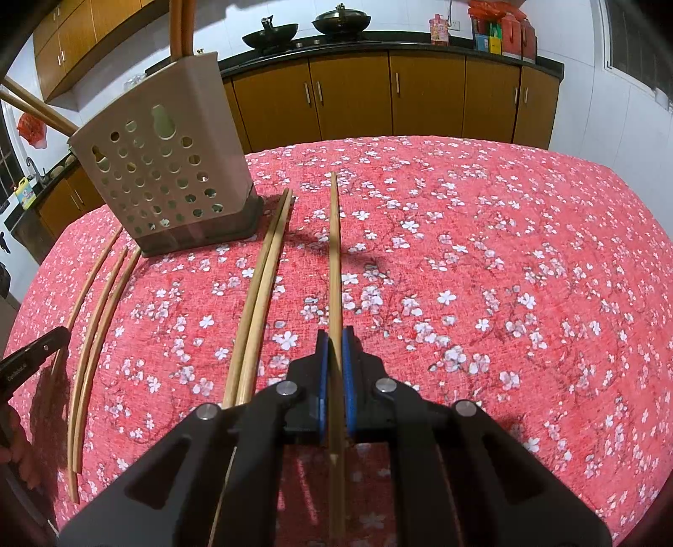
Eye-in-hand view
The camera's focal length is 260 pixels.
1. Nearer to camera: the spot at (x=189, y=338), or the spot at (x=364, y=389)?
It's the spot at (x=364, y=389).
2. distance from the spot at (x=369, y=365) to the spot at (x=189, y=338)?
Around 11.7 centimetres, point to point.
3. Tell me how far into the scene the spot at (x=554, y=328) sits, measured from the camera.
11.1 centimetres, roughly.
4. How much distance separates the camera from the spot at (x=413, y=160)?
Estimated at 24.9 centimetres.
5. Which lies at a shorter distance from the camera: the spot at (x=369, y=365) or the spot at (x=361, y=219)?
It looks like the spot at (x=369, y=365) is nearer.
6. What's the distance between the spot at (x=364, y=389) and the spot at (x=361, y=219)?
That's roughly 14.2 centimetres.
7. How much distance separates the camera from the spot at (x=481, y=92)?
I'd estimate 96.9 centimetres.
